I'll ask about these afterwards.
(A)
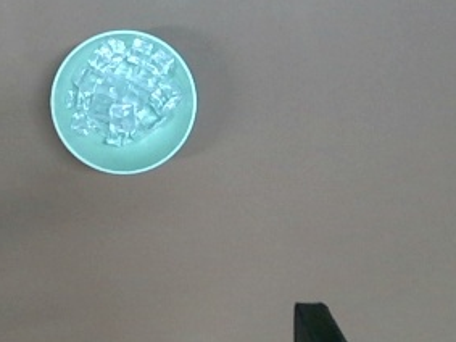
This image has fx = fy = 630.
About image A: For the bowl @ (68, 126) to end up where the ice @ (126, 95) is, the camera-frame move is 5.5 cm right, 2.9 cm up and 0.6 cm forward.
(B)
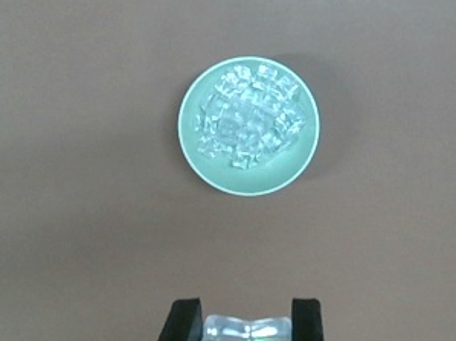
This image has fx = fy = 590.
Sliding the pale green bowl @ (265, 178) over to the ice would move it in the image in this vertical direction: up.
